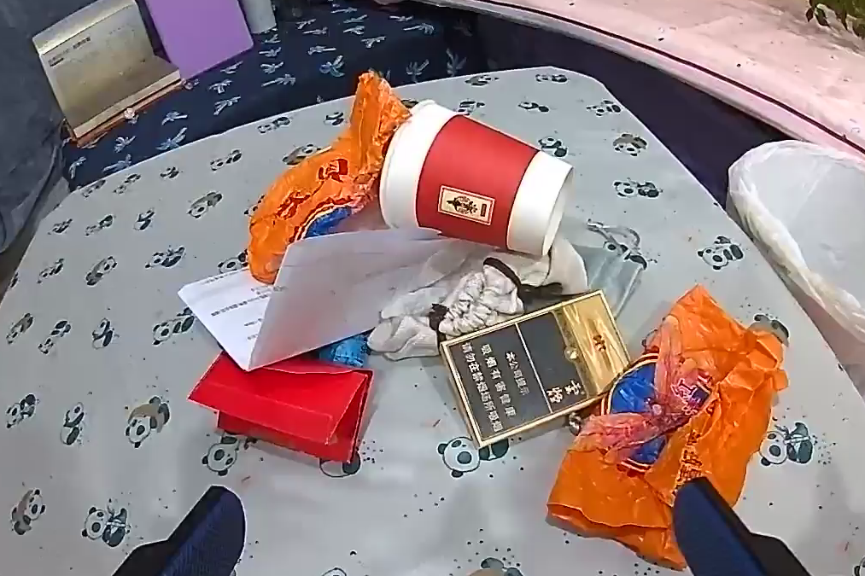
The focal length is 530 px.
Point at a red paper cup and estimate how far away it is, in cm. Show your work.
Position in the image: (475, 183)
Opposite edges: (383, 159), (566, 199)
Size in the image = √((566 − 383)² + (199 − 159)²) = 187 px
Actual size ≈ 9.2 cm
Distance from the camera = focal length × actual size / size in the image = 530 × 9.2 / 187 = 26.1 cm
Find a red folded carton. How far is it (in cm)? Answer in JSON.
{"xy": [287, 405], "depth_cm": 24.6}
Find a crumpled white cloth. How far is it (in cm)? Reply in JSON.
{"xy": [479, 294], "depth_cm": 27.8}
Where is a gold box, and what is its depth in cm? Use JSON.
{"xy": [103, 60], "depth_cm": 69.9}
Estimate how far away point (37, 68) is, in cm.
63.3
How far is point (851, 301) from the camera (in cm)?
26.7
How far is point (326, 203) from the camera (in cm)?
26.1
